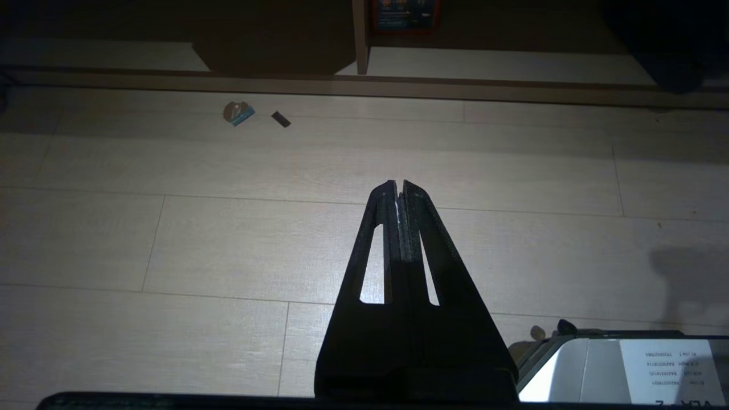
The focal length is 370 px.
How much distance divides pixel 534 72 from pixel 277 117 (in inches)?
21.37

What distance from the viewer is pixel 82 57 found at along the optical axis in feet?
2.58

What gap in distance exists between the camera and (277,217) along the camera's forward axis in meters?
0.74

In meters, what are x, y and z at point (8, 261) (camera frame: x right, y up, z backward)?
(-0.718, -0.108, -0.738)

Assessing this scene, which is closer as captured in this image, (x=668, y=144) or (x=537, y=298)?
(x=537, y=298)

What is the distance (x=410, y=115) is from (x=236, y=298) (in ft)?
1.69

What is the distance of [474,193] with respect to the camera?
74.7 cm

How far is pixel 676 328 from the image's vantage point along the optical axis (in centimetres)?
65.7

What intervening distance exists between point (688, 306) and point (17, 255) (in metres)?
1.29

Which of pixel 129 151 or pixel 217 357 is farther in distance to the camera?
pixel 129 151

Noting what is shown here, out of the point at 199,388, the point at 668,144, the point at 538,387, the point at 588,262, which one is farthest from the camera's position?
the point at 668,144

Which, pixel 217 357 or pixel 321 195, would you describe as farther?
pixel 321 195

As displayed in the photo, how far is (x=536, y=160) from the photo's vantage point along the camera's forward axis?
0.77 m

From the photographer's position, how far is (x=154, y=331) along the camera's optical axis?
0.68m

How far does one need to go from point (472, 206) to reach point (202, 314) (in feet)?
1.83

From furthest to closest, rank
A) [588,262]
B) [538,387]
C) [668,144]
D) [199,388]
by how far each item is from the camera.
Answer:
[668,144] > [588,262] > [199,388] > [538,387]

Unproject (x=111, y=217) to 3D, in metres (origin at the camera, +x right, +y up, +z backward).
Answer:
(-0.523, -0.019, -0.756)

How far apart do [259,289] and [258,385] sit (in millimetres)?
167

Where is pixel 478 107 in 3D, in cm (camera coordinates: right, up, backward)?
(24.6, 21.9, -80.7)

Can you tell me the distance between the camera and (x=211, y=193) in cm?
76.3

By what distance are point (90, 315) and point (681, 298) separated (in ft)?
3.61

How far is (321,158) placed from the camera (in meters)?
0.78

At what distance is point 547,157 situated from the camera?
767mm
